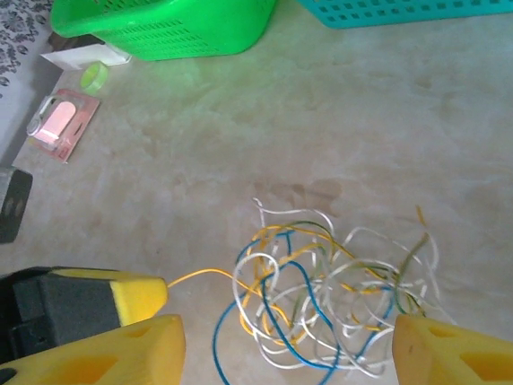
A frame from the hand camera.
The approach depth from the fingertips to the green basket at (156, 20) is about 10 inches.
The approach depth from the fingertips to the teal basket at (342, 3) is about 9 inches.
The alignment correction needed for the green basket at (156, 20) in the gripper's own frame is 4 inches to the left and 3 inches up.
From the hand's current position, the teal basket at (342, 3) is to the right.
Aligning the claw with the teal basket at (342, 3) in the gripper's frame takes 2 inches to the right and 4 inches up.
